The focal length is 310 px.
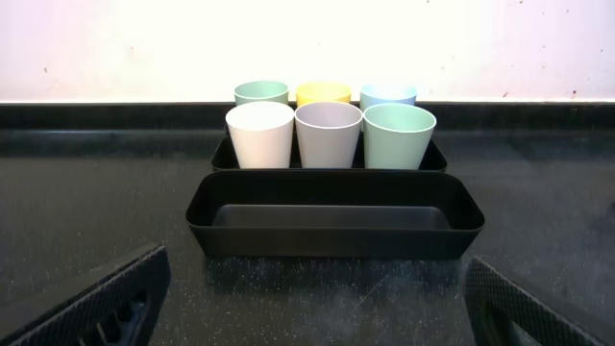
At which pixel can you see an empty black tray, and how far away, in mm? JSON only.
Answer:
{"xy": [332, 179], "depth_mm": 327}

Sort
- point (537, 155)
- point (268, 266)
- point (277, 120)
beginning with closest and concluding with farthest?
1. point (268, 266)
2. point (277, 120)
3. point (537, 155)

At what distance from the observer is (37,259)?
11.45 inches

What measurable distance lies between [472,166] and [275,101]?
0.269 m

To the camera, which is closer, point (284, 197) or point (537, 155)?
point (284, 197)

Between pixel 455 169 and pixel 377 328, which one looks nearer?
pixel 377 328

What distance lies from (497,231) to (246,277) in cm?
25.1

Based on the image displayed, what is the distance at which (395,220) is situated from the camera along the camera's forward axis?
32.7cm

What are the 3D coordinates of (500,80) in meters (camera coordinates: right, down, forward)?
(0.285, -0.134, 0.441)

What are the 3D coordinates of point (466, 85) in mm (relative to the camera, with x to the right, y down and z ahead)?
(239, -128, 447)

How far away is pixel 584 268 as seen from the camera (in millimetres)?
271

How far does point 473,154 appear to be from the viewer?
42.9 centimetres

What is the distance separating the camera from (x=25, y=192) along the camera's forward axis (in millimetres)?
379

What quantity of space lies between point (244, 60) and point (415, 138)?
27.4 cm

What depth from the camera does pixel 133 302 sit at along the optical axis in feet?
0.281

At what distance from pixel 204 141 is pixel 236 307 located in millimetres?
289

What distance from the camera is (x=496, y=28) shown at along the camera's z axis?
16.09 inches

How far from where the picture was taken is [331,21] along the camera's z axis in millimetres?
416
